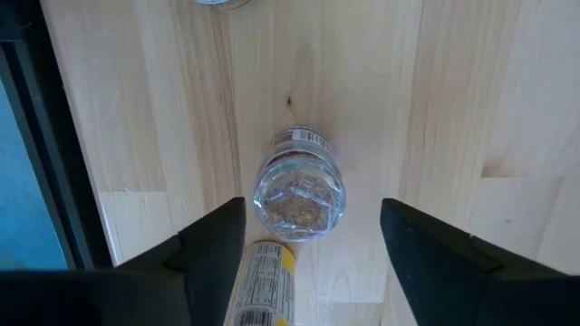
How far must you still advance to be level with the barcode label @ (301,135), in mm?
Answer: Roughly 53 millimeters.
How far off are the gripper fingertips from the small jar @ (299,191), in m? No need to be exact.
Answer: 0.01 meters in a straight line.
